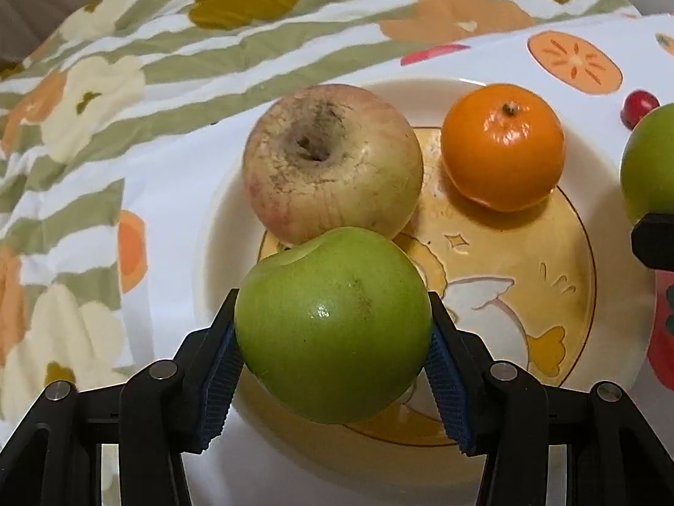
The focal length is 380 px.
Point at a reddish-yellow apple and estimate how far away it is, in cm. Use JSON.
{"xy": [330, 169], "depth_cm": 12.7}
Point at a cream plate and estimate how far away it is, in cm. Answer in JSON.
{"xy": [613, 269], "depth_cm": 13.3}
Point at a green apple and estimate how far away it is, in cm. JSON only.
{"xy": [333, 320], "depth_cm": 7.9}
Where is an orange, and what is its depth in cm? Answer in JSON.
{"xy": [503, 147], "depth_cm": 13.9}
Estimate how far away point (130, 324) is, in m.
0.16
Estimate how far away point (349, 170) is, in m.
0.12
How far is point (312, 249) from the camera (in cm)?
9.7
